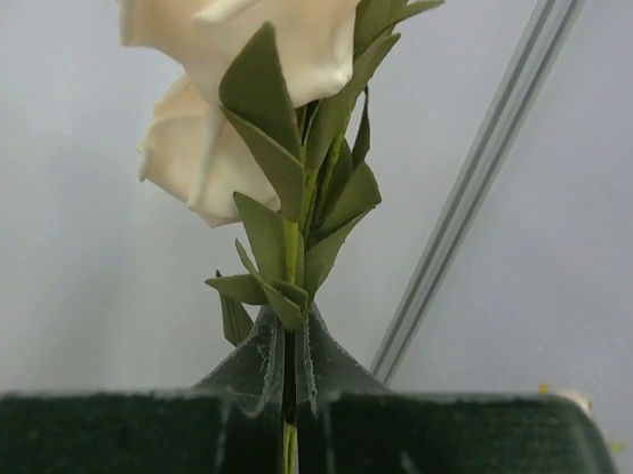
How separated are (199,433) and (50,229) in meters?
0.415

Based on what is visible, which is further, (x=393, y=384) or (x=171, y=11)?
(x=393, y=384)

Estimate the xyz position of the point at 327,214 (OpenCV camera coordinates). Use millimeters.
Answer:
(3, -6, 121)

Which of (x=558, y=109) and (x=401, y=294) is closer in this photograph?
(x=558, y=109)

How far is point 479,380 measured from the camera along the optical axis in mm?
549

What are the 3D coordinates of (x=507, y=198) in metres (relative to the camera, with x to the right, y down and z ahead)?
(0.217, -0.044, 0.515)

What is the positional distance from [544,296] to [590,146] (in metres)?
0.156

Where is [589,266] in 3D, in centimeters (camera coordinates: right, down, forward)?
(26.1, 2.9, 43.5)

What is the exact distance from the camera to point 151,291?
1.509ft

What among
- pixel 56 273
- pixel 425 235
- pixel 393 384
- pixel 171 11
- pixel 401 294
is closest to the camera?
pixel 171 11

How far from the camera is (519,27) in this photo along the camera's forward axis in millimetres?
459

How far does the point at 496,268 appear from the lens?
0.529m

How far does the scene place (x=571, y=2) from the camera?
1.428 ft

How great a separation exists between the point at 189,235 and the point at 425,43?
295mm

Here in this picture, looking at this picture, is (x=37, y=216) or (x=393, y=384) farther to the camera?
(x=393, y=384)

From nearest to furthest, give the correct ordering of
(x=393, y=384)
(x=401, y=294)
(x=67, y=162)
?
(x=67, y=162) < (x=401, y=294) < (x=393, y=384)

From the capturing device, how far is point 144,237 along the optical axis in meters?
0.422

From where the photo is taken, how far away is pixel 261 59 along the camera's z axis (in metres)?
0.083

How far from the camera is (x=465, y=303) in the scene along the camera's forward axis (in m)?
0.569

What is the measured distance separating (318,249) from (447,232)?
0.485 m

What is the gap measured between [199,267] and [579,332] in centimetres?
38.8

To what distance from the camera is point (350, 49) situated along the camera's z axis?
98 millimetres
